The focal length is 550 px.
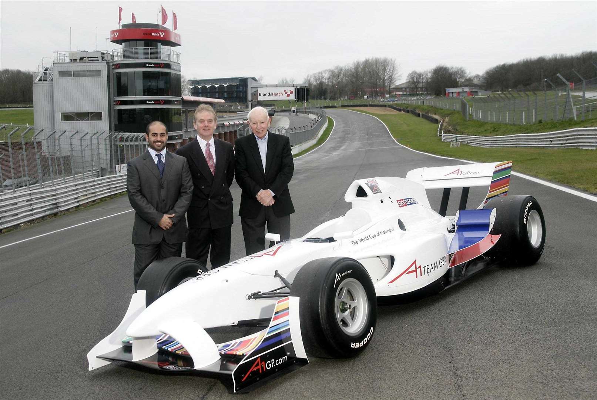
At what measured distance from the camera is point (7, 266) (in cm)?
980

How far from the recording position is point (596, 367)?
3.84 metres

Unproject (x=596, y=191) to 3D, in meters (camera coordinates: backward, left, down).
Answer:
(-12.73, -6.85, -0.20)

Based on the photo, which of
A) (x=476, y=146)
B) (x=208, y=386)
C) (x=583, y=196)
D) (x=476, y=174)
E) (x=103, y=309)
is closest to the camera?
(x=208, y=386)

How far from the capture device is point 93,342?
5.05m

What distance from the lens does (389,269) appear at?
5504 millimetres

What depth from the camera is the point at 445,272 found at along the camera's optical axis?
5812 mm

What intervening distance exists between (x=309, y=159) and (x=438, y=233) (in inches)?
1261

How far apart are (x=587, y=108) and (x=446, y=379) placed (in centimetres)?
2917

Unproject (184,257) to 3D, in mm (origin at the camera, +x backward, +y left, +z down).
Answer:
(-4934, 1012, 516)

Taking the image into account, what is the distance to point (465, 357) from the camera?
4.14m

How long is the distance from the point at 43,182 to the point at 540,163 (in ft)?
56.8

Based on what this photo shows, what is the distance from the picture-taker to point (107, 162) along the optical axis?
21.9 meters

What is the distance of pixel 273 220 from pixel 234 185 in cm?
1603

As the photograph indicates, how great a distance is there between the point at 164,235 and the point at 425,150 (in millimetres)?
33058

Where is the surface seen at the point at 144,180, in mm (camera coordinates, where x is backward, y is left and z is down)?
(-5266, 1467, -185)

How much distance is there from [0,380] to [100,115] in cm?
5118

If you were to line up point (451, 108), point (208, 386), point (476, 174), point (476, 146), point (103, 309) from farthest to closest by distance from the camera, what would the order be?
point (451, 108) > point (476, 146) > point (476, 174) > point (103, 309) > point (208, 386)

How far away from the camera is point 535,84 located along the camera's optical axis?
38750 millimetres

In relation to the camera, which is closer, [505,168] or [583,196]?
[505,168]

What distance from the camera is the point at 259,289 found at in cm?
470

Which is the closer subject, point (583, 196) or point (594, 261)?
point (594, 261)

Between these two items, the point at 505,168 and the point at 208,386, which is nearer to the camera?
the point at 208,386
